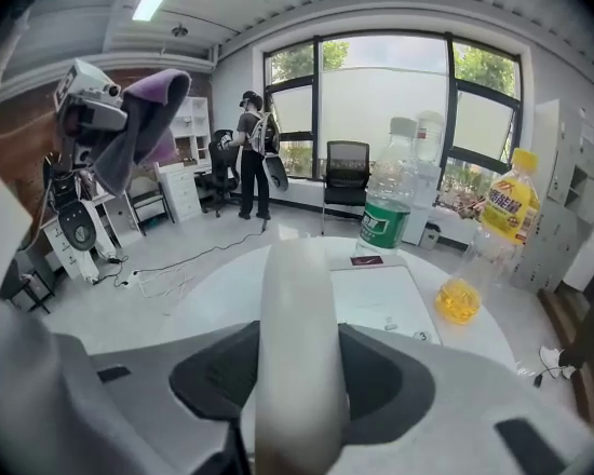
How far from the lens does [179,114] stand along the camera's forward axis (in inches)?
76.30

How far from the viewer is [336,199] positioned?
145.6 cm

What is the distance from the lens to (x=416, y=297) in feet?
0.454

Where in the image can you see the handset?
(299, 372)

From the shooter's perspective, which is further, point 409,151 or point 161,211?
point 161,211

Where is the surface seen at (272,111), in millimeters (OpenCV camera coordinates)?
(-418, -2140, 2364)

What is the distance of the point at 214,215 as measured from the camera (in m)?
2.339

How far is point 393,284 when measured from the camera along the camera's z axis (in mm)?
151

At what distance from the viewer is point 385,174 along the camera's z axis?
0.180m

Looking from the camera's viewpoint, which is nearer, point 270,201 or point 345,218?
point 345,218

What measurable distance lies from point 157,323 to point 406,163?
1.397 m

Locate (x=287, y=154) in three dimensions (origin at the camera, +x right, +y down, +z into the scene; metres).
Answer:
(-0.160, -1.422, 2.625)

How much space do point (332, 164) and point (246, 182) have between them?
1.029 meters

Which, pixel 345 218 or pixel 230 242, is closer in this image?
pixel 230 242

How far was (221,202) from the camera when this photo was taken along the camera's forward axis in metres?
2.562

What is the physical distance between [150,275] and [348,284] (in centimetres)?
176.1

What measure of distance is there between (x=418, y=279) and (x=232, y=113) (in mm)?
3404

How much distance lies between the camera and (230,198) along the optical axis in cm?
289.4
